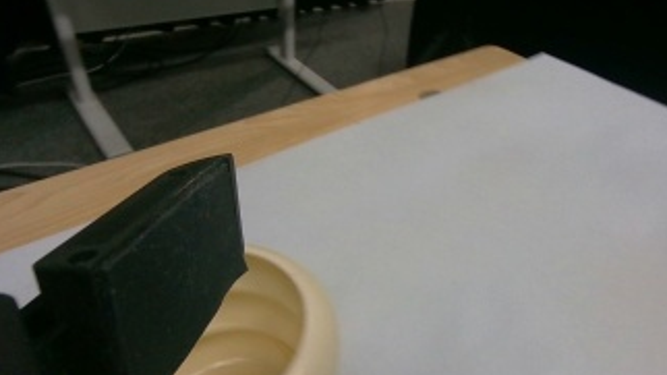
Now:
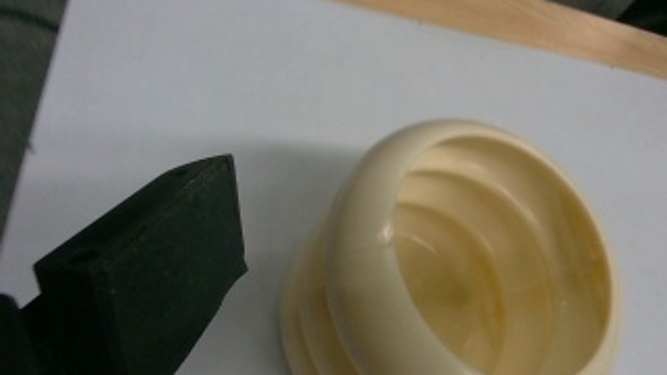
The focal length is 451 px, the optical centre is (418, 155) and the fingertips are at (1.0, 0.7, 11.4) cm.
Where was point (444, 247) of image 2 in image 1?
[255, 352]
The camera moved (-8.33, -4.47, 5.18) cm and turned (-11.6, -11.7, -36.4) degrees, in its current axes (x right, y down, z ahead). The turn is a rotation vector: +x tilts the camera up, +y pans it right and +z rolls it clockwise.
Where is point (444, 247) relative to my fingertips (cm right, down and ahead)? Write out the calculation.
Match in image 1: (255, 352)
Lens distortion: small
Without the rotation = (255, 352) rotated by (11.6, 11.7, 36.4) degrees = (304, 155)
Parallax in x = 304 - 444 = -140 px
Pixels from centre = 304 - 418 = -114 px
Depth = (focal length * move right - pixels from centre * move ahead) / parallax = (451 * (-8.33) - (-114) * 5.18) / (-140) = (-3756.83 - (-590.52)) / (-140) = -3166.31 / (-140) = 22.6 cm
Right of the camera = (x - centre x) * depth / focal length = (444 - 418) * 22.6 / 451 = 1.3 cm
Down from the camera = (y - centre y) * depth / focal length = (247 - 155) * 22.6 / 451 = 4.6 cm
Offset = (right, down, depth) - fingertips = (1.3, 4.6, 22.6) - (1.0, 0.7, 11.4) = (0.3, 3.9, 11.2) cm
If I closed now, would that point be between the fingertips? no
